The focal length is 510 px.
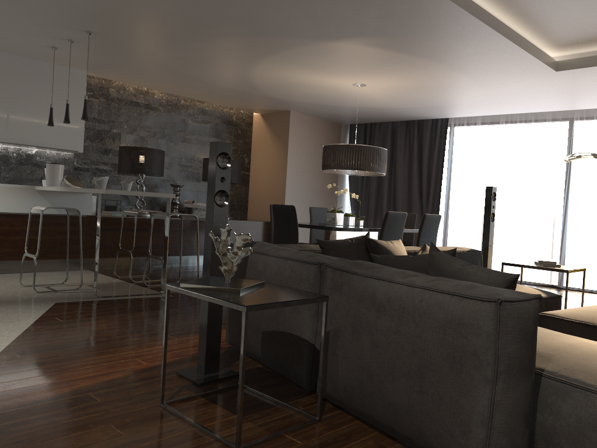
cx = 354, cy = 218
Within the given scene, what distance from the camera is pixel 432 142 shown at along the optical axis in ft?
28.2

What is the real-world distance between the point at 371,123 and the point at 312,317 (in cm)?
706

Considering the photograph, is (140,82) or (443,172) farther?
(443,172)

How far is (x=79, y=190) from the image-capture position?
5.00 meters

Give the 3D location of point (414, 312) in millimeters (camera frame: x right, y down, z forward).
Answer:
(233, 368, 2020)

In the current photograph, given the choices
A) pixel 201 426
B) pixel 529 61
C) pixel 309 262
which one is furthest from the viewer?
pixel 529 61

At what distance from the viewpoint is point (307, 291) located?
7.69ft

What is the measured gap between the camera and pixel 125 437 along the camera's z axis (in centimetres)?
202

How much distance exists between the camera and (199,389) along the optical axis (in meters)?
2.58

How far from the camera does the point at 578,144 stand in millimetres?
7407

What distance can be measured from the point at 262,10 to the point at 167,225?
89.5 inches

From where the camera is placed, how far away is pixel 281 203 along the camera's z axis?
8.36 m

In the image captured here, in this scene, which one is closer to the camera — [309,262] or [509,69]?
[309,262]

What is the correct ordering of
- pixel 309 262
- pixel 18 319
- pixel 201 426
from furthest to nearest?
pixel 18 319 → pixel 309 262 → pixel 201 426

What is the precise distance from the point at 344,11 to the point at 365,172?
2444 mm

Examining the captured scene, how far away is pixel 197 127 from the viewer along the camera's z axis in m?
8.12

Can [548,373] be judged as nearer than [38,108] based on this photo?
Yes

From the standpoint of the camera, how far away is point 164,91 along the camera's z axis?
24.4ft

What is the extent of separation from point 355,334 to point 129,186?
3.88m

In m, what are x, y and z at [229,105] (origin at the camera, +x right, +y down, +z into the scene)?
(-2.01, -1.81, 8.22)

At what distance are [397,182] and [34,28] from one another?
5.61m

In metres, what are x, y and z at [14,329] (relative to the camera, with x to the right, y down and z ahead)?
(-2.30, 0.75, 3.46)

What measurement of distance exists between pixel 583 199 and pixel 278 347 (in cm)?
588
